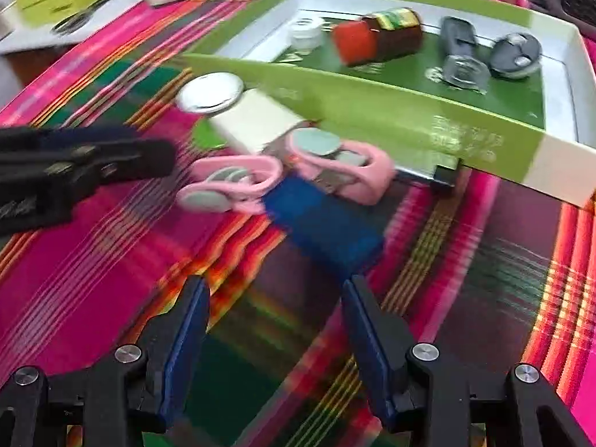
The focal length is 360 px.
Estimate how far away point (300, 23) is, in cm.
23.6
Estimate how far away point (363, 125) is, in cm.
17.2
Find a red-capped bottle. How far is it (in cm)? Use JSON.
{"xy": [376, 37], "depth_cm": 19.9}
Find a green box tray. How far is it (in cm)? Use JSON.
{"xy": [558, 166], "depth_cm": 11.9}
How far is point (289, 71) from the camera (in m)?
0.17
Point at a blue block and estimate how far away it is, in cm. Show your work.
Location: (321, 221)
Endpoints: (304, 250), (341, 198)
Apparent span = sqrt((341 - 304)^2 + (250 - 198)^2) = 64 px
True span: about 2.6 cm
Depth = focal length * true span / apparent span = 360 * 2.6 / 64 = 14.6 cm
